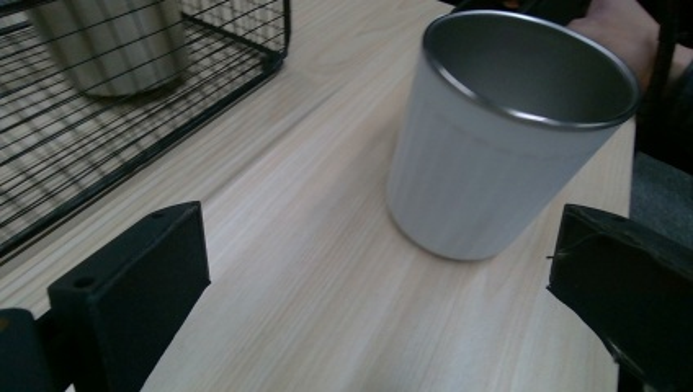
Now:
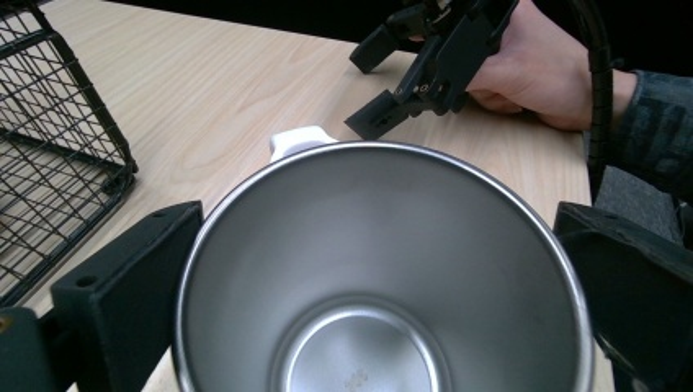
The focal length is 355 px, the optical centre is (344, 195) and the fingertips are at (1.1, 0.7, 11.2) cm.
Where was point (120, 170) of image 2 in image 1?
[273, 53]
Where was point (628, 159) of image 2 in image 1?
[671, 121]
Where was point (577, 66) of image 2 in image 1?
[648, 36]
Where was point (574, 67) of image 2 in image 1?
[645, 37]
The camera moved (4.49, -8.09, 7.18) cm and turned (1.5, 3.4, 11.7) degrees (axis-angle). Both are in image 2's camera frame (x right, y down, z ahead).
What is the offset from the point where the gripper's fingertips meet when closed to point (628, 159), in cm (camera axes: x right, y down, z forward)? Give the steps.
Same point in image 1: (671, 121)
Lens distortion: small
With the camera's turn undone = (671, 121) rotated by (-1.5, -3.4, -11.7) degrees = (613, 75)
Disparity in y = 75 − 159 = -84 px
Pixels from centre = 75 − 195 = -120 px
Depth = (focal length × move down − pixels from centre × move ahead) ÷ disparity = (355 × (-8.09) − (-120) × 7.18) ÷ (-84) = (-2871.95 − (-861.6)) ÷ (-84) = -2010.35 ÷ (-84) = 23.9 cm
Right of the camera ≈ 19.3 cm
Down from the camera ≈ -2.5 cm
From the fingertips = (right, down, depth) − fingertips = (19.3, -2.5, 23.9) − (1.1, 0.7, 11.2) = (18.2, -3.2, 12.7) cm
Between the fingers? no
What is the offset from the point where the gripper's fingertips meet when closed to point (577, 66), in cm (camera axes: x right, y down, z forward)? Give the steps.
Same point in image 1: (648, 36)
Lens distortion: small
With the camera's turn undone = (648, 36) rotated by (-1.5, -3.4, -11.7) degrees = (575, 1)
Disparity in y = 1 − 66 = -65 px
Pixels from centre = 1 − 195 = -194 px
Depth = (focal length × move down − pixels from centre × move ahead) ÷ disparity = (355 × (-8.09) − (-194) × 7.18) ÷ (-65) = (-2871.95 − (-1392.92)) ÷ (-65) = -1479.03 ÷ (-65) = 22.8 cm
Right of the camera ≈ 15.1 cm
Down from the camera ≈ -8.4 cm
From the fingertips = (right, down, depth) − fingertips = (15.1, -8.4, 22.8) − (1.1, 0.7, 11.2) = (14.0, -9.1, 11.6) cm
Between the fingers? no
